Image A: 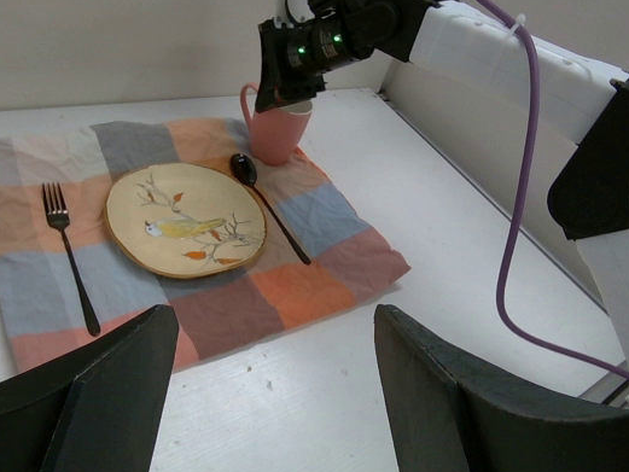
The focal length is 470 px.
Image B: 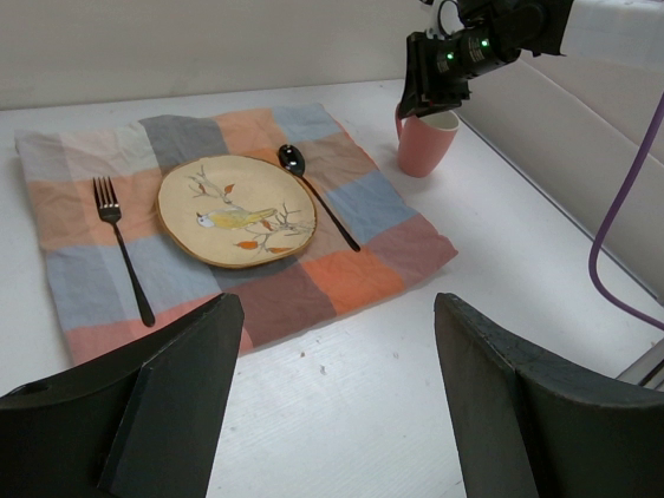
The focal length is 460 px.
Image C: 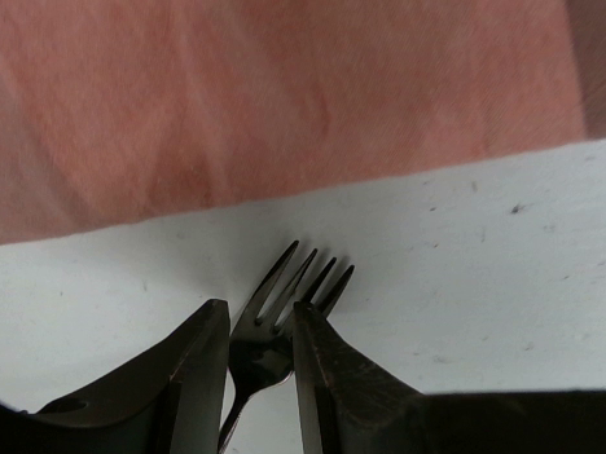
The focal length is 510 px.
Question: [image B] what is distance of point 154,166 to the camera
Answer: 0.601 meters.

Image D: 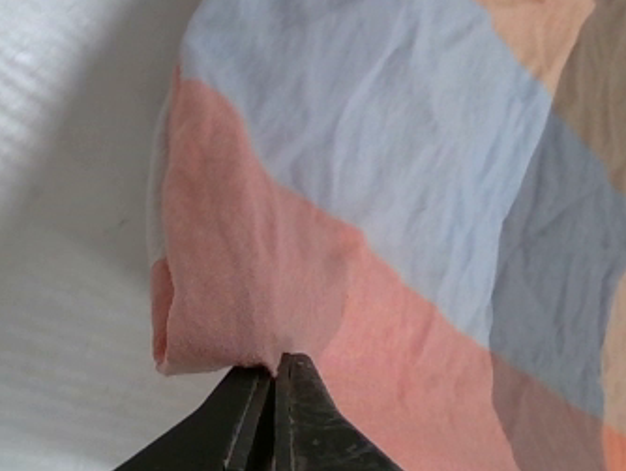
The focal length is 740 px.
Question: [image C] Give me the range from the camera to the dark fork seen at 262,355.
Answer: 0.151 meters.

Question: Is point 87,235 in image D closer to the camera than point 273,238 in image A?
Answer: Yes.

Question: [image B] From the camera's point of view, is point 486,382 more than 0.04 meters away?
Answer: Yes.

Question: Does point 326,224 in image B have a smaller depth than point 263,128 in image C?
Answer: No.

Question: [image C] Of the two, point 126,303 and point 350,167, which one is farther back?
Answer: Point 126,303.

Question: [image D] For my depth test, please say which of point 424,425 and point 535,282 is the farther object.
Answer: Point 535,282.

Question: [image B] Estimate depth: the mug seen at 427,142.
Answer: 0.706 meters.

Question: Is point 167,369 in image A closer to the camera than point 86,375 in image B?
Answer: No.

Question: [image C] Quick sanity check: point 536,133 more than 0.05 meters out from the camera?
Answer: Yes.

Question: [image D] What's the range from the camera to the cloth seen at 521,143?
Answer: 0.292 meters.

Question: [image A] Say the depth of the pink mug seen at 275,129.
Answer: 0.683 meters.

